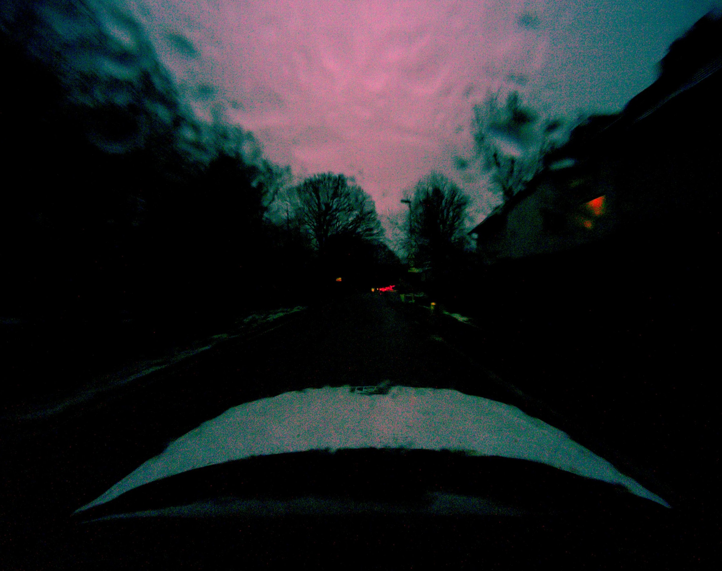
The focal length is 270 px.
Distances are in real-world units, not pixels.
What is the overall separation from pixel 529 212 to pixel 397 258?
9.11 meters

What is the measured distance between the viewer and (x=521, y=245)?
13.3 meters

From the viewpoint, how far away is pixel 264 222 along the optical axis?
52.7ft

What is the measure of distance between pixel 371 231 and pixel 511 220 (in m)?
24.2

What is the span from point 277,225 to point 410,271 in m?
11.0

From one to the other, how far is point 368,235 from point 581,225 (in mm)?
25888

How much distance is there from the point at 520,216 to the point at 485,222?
1823mm

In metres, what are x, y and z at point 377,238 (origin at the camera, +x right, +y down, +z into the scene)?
(1.82, -7.06, 42.43)

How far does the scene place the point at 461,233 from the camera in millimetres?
23567

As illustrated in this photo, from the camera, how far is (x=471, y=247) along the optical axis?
962 inches

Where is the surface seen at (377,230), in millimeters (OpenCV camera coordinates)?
(1729, -7982, 40889)

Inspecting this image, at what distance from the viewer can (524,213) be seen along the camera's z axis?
43.9 ft

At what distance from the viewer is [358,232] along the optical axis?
37.1m

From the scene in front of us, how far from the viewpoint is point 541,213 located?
43.9ft

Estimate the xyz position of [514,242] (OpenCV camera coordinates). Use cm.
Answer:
(729, -199, 1330)

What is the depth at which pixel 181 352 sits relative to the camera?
21.4 ft

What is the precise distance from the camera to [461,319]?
412 inches
